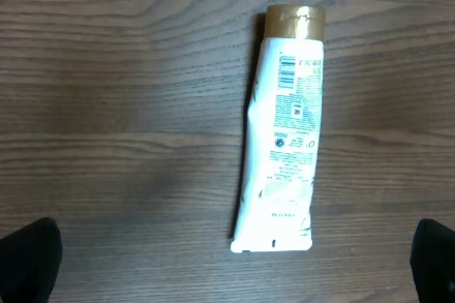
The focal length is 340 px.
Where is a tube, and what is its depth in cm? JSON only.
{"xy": [272, 230], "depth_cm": 28.6}
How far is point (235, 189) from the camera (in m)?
0.300
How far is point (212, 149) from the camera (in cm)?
29.4
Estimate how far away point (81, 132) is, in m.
0.275
